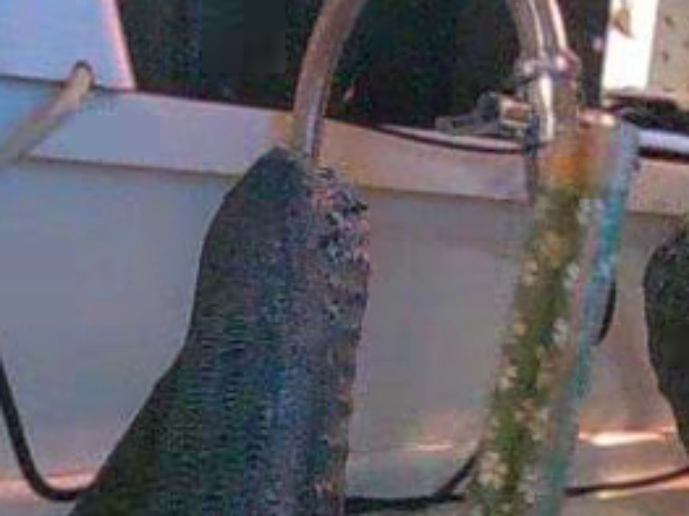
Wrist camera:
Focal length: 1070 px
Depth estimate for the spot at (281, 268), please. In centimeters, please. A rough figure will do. Maybe 8 centimeters.
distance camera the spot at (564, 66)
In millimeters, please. About 369 millimeters.
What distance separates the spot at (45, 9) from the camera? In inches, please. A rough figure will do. It's about 18 inches away.
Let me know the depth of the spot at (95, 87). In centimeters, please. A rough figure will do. Estimated at 48 centimeters.
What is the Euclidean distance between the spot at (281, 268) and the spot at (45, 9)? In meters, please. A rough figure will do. Somewhere around 0.40 meters.
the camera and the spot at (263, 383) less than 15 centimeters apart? yes
